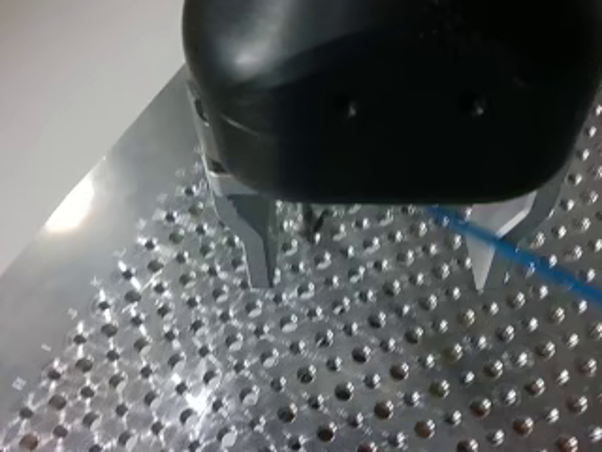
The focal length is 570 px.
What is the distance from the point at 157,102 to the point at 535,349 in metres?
0.271

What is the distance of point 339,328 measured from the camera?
0.286 metres

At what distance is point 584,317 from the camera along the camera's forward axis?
280mm

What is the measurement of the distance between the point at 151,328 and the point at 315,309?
83 millimetres

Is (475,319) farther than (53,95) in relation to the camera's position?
No

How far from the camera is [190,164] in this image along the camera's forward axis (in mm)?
349

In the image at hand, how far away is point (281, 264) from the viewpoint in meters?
0.308

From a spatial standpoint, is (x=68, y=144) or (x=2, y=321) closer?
(x=2, y=321)

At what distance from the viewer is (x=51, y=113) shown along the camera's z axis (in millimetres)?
394

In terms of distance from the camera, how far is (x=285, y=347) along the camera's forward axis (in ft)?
0.927

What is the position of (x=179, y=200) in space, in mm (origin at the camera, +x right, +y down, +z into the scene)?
(-70, -15, 335)

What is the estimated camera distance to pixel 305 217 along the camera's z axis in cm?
32.0

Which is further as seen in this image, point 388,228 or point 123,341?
point 388,228

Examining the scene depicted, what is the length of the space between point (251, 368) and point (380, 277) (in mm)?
81

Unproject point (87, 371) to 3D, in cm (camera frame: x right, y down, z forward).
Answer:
(-10.3, 7.1, 28.2)

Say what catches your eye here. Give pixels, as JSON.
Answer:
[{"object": "cable", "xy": [587, 290]}]

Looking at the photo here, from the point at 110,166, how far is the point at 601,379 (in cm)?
29.1

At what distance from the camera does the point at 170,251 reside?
0.317 meters
